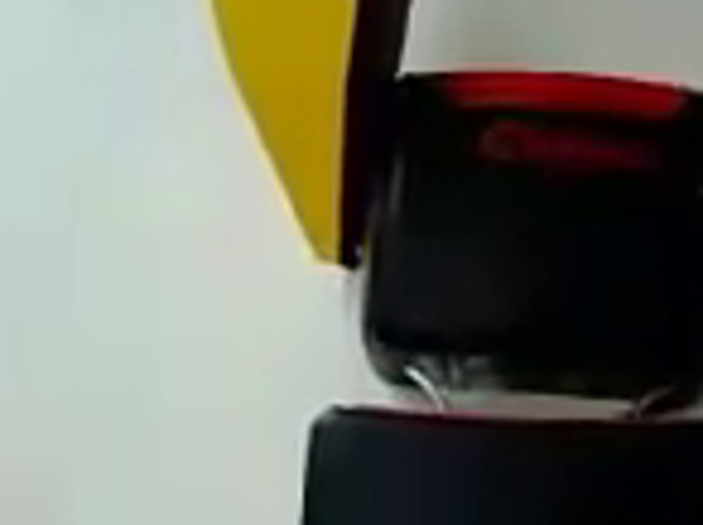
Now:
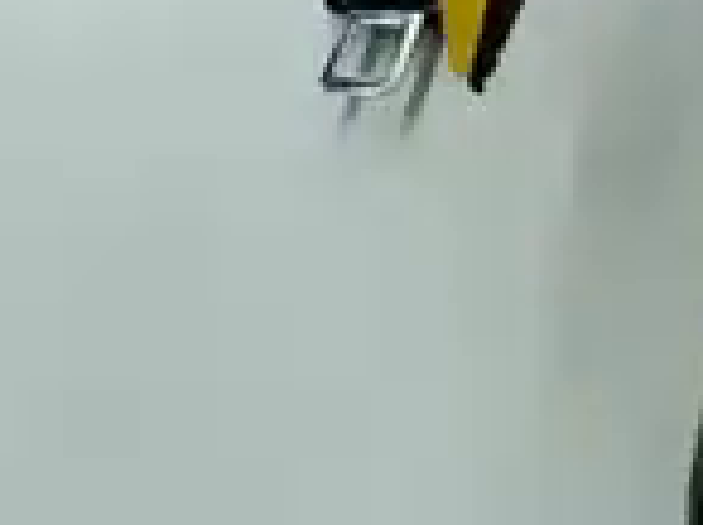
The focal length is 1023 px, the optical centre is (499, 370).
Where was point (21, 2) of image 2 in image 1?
out of view
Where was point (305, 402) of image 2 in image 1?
out of view
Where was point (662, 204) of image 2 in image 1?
out of view
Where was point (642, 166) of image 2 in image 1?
out of view
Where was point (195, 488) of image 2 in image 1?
out of view
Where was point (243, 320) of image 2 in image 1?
out of view
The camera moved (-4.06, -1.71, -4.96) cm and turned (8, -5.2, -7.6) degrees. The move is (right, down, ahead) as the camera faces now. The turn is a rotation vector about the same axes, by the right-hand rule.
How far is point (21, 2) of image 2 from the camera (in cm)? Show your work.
Match in image 1: out of view, so can't triangulate
Depth by eye ≈ 29.1 cm
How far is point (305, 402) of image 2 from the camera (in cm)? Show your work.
Match in image 1: out of view, so can't triangulate
Depth by eye ≈ 21.5 cm
